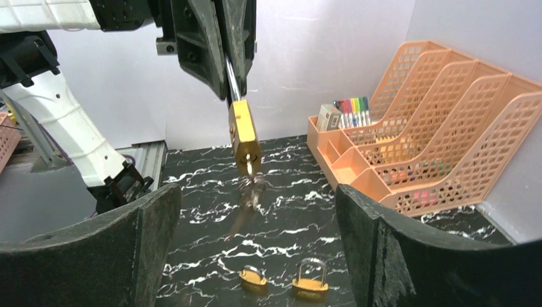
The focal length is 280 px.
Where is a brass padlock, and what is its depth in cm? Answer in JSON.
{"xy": [253, 278], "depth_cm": 45.5}
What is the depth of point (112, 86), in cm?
71.1
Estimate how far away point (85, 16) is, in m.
0.30
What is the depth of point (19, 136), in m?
0.81
